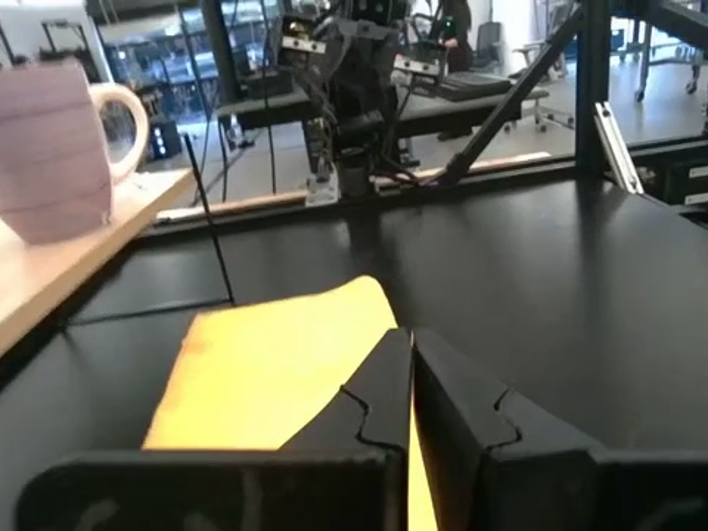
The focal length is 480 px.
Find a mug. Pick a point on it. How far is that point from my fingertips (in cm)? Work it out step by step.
Where the fingertips would meet: pixel (410, 353), depth ≈ 11.0 cm
Mug: pixel (16, 117), depth ≈ 26.6 cm
Ahead = object depth - fingertip depth = 26.6 - 11.0 = 15.6 cm
Right of the fingertips ≈ -20.7 cm
Down from the fingertips ≈ -10.5 cm
Total distance = sqrt(ahead^2 + right^2 + down^2) = sqrt(15.6^2 + (-20.7)^2 + (-10.5)^2) = 28.0 cm
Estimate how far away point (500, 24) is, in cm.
428.7
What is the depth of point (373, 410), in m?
0.067
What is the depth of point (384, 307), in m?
0.442
